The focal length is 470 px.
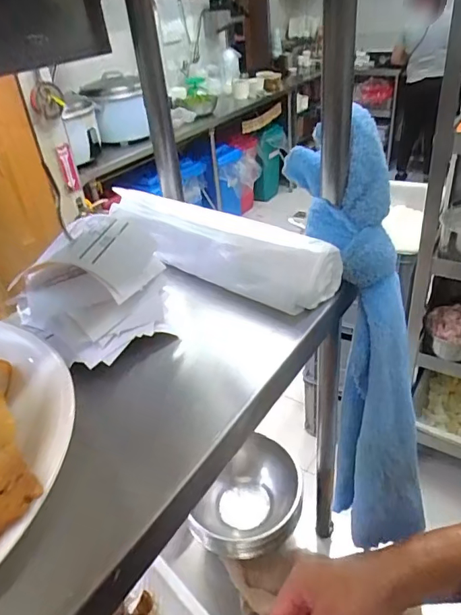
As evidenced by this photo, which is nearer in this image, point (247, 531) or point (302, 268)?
point (302, 268)

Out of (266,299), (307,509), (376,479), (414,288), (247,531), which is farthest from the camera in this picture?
(414,288)

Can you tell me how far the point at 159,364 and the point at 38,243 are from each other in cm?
183.8

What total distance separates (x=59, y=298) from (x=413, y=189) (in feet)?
5.14

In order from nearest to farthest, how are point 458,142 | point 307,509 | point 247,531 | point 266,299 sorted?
point 266,299 < point 247,531 < point 307,509 < point 458,142

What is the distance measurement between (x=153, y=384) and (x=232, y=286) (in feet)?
0.37

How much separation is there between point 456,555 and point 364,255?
11.43 inches

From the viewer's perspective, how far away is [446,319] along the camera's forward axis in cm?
141.3

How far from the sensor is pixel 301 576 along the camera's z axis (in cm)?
48.5

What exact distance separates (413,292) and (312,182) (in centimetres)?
103.6

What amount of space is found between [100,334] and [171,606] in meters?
0.47

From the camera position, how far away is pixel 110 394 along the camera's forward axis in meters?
0.35

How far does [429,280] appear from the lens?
132.9 cm

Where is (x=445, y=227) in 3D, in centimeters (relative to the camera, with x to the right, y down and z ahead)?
(56.3, -20.9, 123.0)

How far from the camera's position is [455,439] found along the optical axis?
5.022 ft

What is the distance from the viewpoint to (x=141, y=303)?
358mm

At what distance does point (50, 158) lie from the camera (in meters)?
2.09

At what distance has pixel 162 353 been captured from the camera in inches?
14.61

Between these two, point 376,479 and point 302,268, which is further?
point 376,479

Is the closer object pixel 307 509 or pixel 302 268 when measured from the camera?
pixel 302 268

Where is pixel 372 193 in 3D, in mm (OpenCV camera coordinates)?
(121, -97, 400)

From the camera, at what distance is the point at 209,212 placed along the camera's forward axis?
0.46 metres

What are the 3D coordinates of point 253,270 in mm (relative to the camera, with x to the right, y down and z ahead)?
(19, -32, 397)
